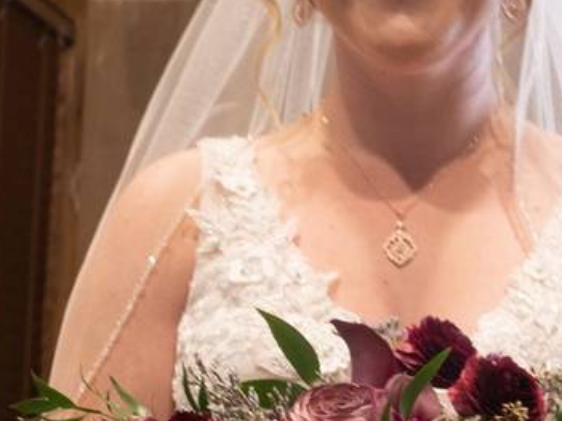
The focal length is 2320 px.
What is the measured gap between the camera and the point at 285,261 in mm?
2189

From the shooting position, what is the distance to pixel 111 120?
532 cm

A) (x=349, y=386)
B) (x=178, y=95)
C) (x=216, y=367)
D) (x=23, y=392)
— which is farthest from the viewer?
(x=23, y=392)

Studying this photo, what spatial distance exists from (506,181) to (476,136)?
54 mm

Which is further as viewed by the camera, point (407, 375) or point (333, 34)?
point (333, 34)

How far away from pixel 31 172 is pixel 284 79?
2545 millimetres

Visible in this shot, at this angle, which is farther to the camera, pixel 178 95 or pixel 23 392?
pixel 23 392

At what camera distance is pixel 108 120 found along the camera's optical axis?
532 cm

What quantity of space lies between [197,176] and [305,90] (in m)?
0.38

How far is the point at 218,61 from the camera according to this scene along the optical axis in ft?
8.37

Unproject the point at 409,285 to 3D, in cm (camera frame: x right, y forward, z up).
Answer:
(12, 218, -7)

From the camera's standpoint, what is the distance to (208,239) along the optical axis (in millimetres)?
2200

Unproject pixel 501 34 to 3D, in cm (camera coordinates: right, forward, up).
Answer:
(23, 241, 18)

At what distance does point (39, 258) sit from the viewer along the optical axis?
5168 mm

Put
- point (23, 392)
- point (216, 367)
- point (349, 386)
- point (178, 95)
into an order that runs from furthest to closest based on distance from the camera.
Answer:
point (23, 392) → point (178, 95) → point (216, 367) → point (349, 386)

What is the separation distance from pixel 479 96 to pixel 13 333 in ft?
9.34

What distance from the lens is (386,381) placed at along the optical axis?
5.44ft

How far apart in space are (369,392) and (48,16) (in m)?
3.57

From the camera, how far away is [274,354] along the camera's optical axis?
2108mm

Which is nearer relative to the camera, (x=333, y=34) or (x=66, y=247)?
(x=333, y=34)

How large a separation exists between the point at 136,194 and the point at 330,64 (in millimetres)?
422

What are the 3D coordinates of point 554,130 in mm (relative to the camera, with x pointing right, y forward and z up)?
(300, 2536, 88)

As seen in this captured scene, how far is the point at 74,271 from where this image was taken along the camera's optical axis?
17.5ft
